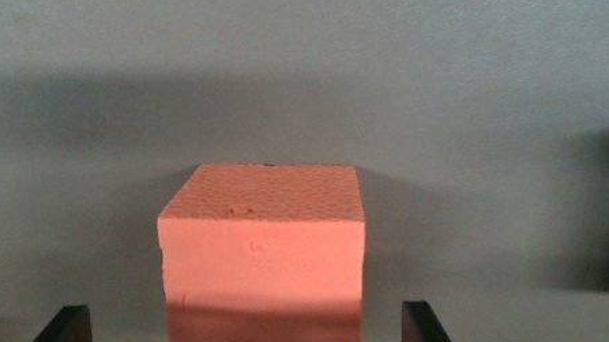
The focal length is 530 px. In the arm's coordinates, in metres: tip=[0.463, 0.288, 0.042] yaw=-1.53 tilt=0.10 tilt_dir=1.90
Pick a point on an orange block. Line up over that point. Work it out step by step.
Orange block: at (262, 241)
Where the gripper would land: (247, 309)
Offset right in the image ≈ 0.007 m
Offset up in the image ≈ 0.027 m
Image right, in the arm's axes = (cos(yaw), sin(yaw)) = (cos(-1.53), sin(-1.53)) = (0.041, -0.999)
Image up, in the arm's axes = (-sin(yaw), cos(yaw)) = (0.999, 0.041)
Move = offset right * image right + offset up * image up = 0.007 * (0.041, -0.999) + 0.027 * (0.999, 0.041) = (0.027, -0.006) m
Target = tip + move = (0.463, 0.288) + (0.027, -0.006) = (0.490, 0.282) m
Distance to move = sqrt(0.027^2 + (-0.006)^2) = 0.028 m
Lined up before moving (within 0.02 m)? 0.028 >= 0.02, so no
